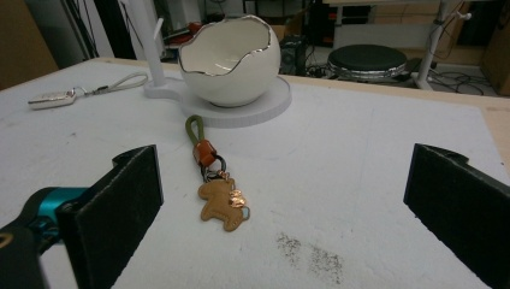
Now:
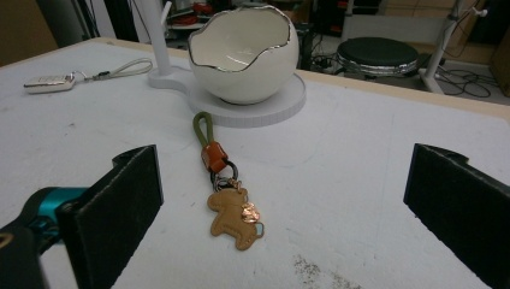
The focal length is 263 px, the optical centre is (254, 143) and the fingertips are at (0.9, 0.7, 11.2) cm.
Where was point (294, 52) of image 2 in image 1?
[276, 56]
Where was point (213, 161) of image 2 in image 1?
[203, 156]
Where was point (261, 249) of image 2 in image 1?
[247, 230]
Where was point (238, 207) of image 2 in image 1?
[226, 195]
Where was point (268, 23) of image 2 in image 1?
[250, 31]
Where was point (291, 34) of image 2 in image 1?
[272, 39]
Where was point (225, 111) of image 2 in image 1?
[215, 113]
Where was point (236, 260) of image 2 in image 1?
[224, 240]
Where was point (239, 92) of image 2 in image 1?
[227, 94]
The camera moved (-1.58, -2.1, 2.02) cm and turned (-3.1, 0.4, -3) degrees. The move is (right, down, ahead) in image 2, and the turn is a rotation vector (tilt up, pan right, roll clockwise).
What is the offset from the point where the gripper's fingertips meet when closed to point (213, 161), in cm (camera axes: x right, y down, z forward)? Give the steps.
Match in image 1: (203, 156)
Lens distortion: small
With the camera's turn undone = (203, 156) rotated by (3.1, -0.4, 3) degrees = (201, 139)
Disparity in y = 139 - 161 = -22 px
Pixels from centre = 139 - 143 = -4 px
Depth = (focal length * move down - pixels from centre * move ahead) / disparity = (263 * (-2.1) - (-4) * 2.02) / (-22) = (-552.3 - (-8.08)) / (-22) = -544.22 / (-22) = 24.7 cm
Right of the camera = (x - centre x) * depth / focal length = (213 - 254) * 24.7 / 263 = -3.9 cm
Down from the camera = (y - centre y) * depth / focal length = (161 - 143) * 24.7 / 263 = 1.7 cm
From the fingertips = (right, down, depth) - fingertips = (-3.9, 1.7, 24.7) - (0.9, 0.7, 11.2) = (-4.8, 1.0, 13.5) cm
Between the fingers? no
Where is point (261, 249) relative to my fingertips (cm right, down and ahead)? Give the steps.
Match in image 1: (247, 230)
Lens distortion: small
With the camera's turn undone = (247, 230) rotated by (3.1, -0.4, 3) degrees = (241, 214)
Disparity in y = 214 - 249 = -35 px
Pixels from centre = 214 - 143 = 71 px
Depth = (focal length * move down - pixels from centre * move ahead) / disparity = (263 * (-2.1) - 71 * 2.02) / (-35) = (-552.3 - 143.42) / (-35) = -695.72 / (-35) = 19.9 cm
Right of the camera = (x - centre x) * depth / focal length = (261 - 254) * 19.9 / 263 = 0.5 cm
Down from the camera = (y - centre y) * depth / focal length = (249 - 143) * 19.9 / 263 = 8.0 cm
From the fingertips = (right, down, depth) - fingertips = (0.5, 8.0, 19.9) - (0.9, 0.7, 11.2) = (-0.4, 7.3, 8.7) cm
Between the fingers? no
